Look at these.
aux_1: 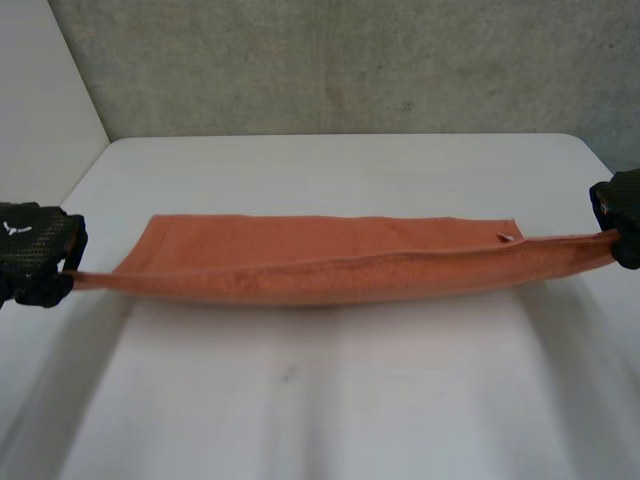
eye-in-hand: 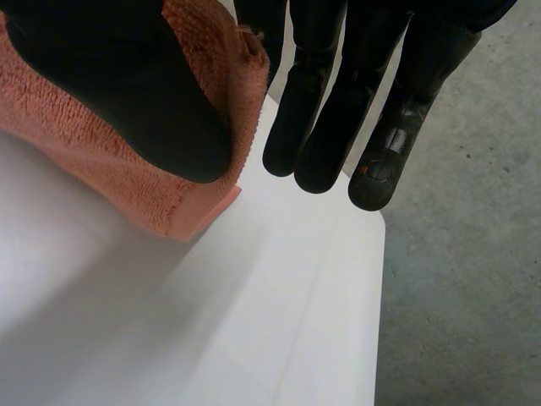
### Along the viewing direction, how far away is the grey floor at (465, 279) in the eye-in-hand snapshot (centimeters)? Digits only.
77.1

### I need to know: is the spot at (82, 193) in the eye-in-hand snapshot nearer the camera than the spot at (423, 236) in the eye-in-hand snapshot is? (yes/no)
yes

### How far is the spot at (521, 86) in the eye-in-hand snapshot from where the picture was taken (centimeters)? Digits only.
57.8

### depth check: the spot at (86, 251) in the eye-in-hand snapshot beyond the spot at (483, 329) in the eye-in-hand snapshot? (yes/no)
no

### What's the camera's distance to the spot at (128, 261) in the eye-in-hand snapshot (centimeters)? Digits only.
27.9

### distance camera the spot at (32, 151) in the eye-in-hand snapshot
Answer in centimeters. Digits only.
27.8

